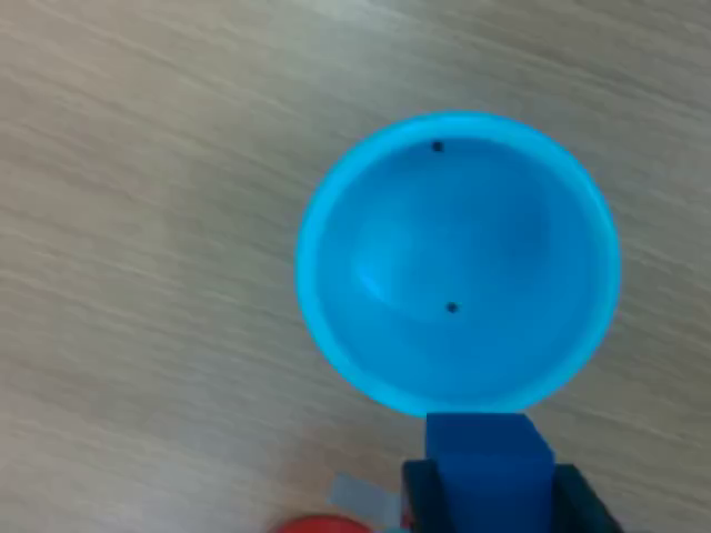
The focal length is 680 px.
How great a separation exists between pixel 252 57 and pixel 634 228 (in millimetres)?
167

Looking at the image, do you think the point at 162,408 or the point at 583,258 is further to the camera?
the point at 162,408

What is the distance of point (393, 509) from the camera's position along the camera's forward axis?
0.32m

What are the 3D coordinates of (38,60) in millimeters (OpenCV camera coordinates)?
(-128, -85, 279)

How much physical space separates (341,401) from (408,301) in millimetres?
59

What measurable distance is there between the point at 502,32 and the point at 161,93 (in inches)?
5.39

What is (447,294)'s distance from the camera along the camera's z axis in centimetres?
28.6

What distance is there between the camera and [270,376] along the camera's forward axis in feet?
1.02

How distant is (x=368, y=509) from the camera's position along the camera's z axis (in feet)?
1.07

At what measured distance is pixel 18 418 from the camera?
0.33 m

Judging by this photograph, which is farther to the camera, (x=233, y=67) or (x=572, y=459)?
(x=572, y=459)

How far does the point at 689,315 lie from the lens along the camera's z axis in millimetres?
283

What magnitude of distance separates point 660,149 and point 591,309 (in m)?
0.09

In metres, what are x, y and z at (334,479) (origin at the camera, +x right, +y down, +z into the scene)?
(-0.009, 0.100, 0.323)

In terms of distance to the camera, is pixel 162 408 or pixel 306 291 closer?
pixel 306 291

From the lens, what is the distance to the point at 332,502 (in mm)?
326

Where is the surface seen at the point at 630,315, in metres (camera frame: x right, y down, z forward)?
(0.115, 0.020, 0.286)

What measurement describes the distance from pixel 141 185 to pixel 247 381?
0.324 feet

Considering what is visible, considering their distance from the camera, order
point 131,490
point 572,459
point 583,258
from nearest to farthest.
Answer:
point 583,258, point 572,459, point 131,490

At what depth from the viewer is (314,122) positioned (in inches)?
10.83

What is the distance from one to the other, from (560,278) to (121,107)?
0.19 metres

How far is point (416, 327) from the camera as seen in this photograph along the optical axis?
0.28m

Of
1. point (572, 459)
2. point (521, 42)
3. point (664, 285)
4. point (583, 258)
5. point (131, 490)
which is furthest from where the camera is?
point (131, 490)
